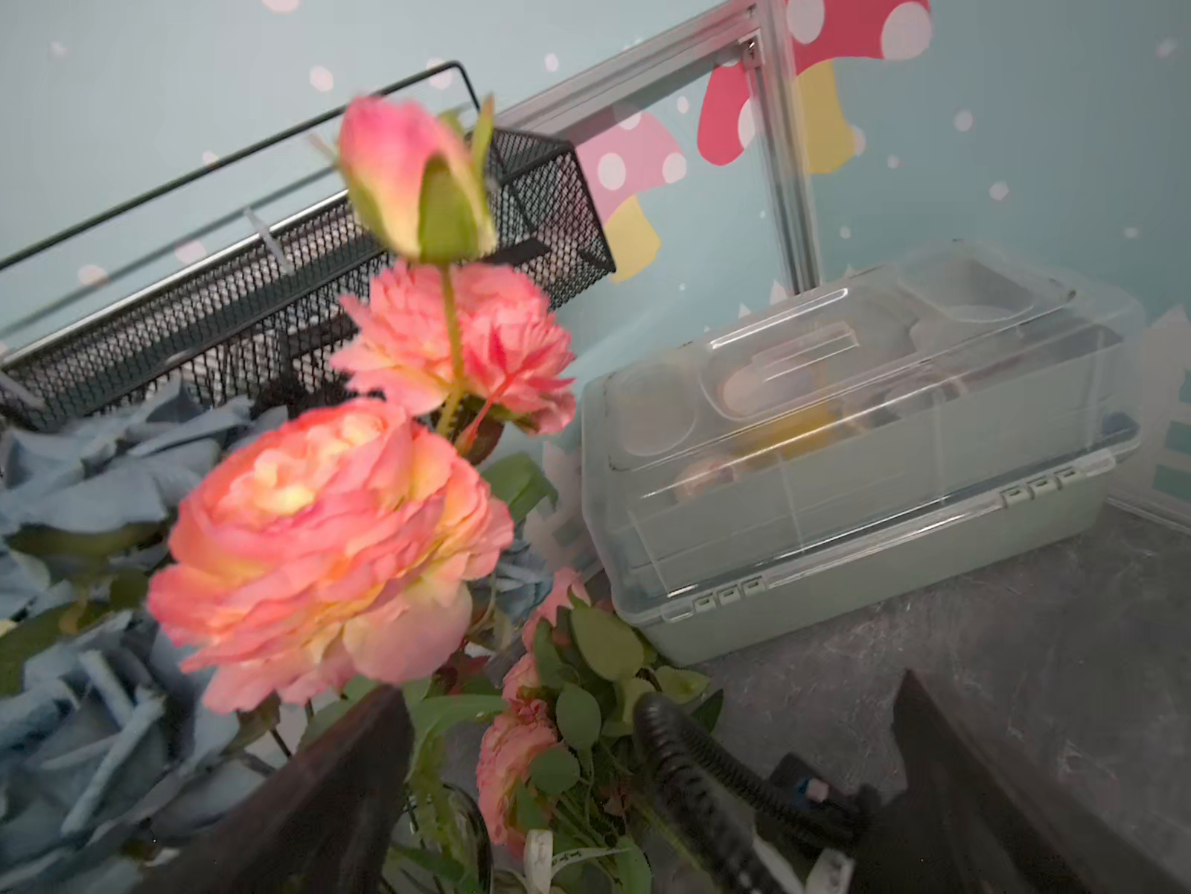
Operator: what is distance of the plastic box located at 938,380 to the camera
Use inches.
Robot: 13.2 in
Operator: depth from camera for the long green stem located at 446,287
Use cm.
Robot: 13.2 cm
